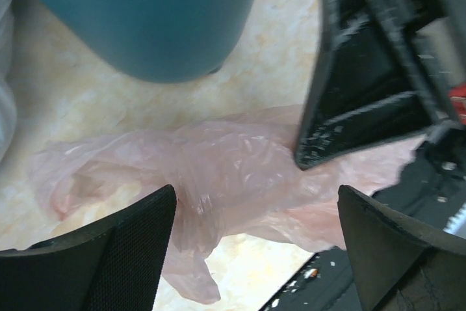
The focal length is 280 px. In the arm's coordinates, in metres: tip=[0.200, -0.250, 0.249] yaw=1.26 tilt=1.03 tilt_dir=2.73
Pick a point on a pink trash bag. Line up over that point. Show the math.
Pink trash bag: at (224, 161)
Spot straight below the gripper: (249, 193)
Gap right in the image ~ -0.016 m
Gap up in the image ~ 0.020 m
Image right, in the arm's axes = (cos(yaw), sin(yaw)) = (cos(1.26), sin(1.26)) = (0.306, 0.952)
Image up, in the arm's axes = (-sin(yaw), cos(yaw)) = (-0.952, 0.306)
Move = gap right * image right + gap up * image up = -0.016 * (0.306, 0.952) + 0.020 * (-0.952, 0.306) = (-0.024, -0.009) m
New position = tip + move = (0.200, -0.250) + (-0.024, -0.009) = (0.176, -0.259) m
Distance to move = sqrt((-0.024)**2 + (-0.009)**2) = 0.026 m
Lined up already (within 0.02 m)? 0.026 >= 0.02, so no
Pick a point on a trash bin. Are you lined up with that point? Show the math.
Trash bin: at (166, 40)
Spot straight below the gripper: (249, 193)
Gap right in the image ~ -0.063 m
Gap up in the image ~ 0.126 m
Image right, in the arm's axes = (cos(yaw), sin(yaw)) = (cos(1.26), sin(1.26)) = (0.306, 0.952)
Image up, in the arm's axes = (-sin(yaw), cos(yaw)) = (-0.952, 0.306)
Move = gap right * image right + gap up * image up = -0.063 * (0.306, 0.952) + 0.126 * (-0.952, 0.306) = (-0.139, -0.021) m
New position = tip + move = (0.200, -0.250) + (-0.139, -0.021) = (0.061, -0.271) m
Distance to move = sqrt((-0.139)**2 + (-0.021)**2) = 0.141 m
Lined up (within 0.02 m)? 0.141 >= 0.02, so no
